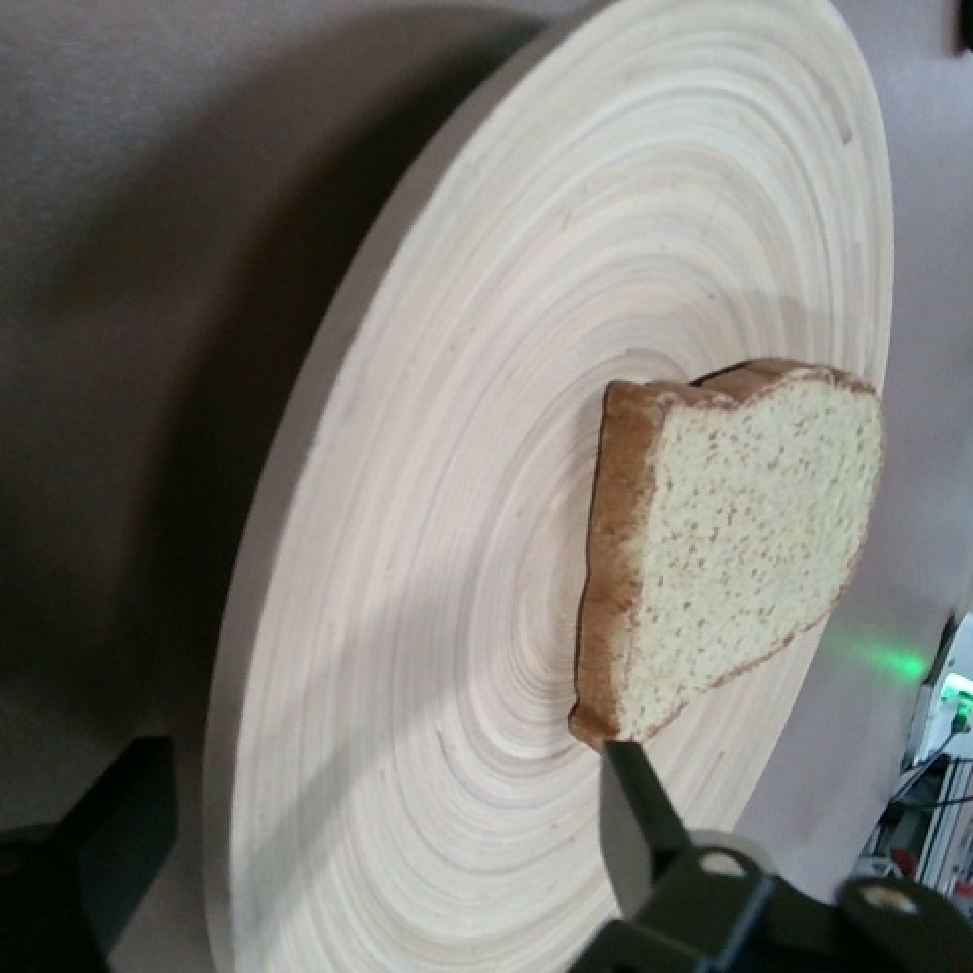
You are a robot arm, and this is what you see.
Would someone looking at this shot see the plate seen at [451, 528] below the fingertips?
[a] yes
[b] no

b

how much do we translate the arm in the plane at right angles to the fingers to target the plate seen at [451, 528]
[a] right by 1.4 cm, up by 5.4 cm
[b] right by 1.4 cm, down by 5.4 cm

a

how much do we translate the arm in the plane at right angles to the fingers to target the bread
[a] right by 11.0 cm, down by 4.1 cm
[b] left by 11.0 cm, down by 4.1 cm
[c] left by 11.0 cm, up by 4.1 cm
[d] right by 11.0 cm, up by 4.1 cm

d

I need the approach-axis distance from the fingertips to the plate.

1.3 cm

